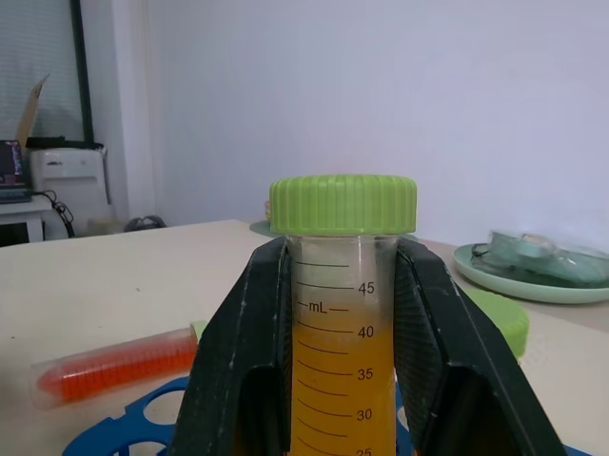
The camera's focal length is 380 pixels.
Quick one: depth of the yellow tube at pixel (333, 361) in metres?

0.085 m

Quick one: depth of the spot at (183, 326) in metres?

0.350 m

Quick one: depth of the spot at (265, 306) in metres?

0.068 m

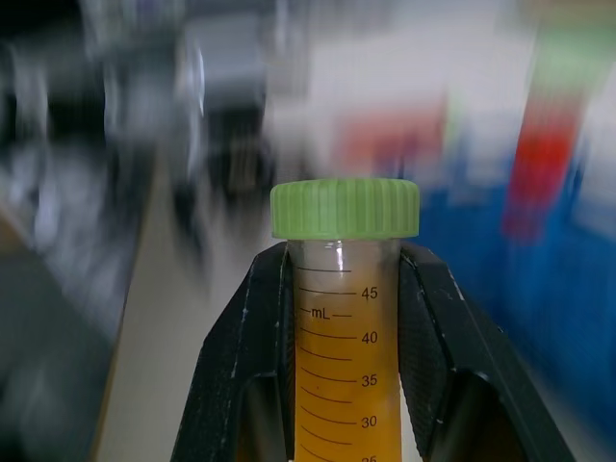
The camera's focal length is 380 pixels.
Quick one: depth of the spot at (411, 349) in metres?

0.076 m

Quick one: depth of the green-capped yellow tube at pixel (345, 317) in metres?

0.080 m

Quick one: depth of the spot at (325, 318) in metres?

0.081 m

